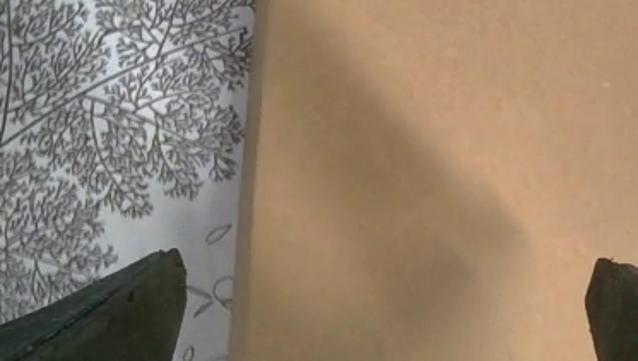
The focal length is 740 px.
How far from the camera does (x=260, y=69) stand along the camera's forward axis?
0.529 feet

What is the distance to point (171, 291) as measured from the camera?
6.00 inches

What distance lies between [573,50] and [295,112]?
6.8 cm

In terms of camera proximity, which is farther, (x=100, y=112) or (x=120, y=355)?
(x=100, y=112)

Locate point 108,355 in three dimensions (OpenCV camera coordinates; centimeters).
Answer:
(-3.3, 2.8, 11.9)

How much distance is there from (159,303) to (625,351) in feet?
0.283

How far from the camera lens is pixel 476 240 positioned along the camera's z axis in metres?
0.173

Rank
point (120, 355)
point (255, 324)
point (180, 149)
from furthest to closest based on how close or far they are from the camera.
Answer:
1. point (180, 149)
2. point (255, 324)
3. point (120, 355)

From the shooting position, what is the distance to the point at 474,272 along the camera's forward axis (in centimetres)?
17.4

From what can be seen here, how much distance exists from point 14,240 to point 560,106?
0.135 m

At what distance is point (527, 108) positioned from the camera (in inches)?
6.71

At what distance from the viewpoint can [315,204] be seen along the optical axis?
0.164m

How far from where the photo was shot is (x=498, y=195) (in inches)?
6.79

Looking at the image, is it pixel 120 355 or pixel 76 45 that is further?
pixel 76 45

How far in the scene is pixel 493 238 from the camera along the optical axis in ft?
0.571

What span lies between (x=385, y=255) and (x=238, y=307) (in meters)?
0.035

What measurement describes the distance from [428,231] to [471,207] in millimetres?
12

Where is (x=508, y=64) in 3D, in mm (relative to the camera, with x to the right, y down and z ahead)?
(44, -27, 168)

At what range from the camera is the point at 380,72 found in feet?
0.534

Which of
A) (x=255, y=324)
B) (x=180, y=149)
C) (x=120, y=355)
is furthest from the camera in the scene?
(x=180, y=149)

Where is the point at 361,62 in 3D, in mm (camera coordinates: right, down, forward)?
(10, -26, 162)

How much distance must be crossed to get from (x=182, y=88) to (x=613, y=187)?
0.362 feet

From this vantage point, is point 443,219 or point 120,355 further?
point 443,219
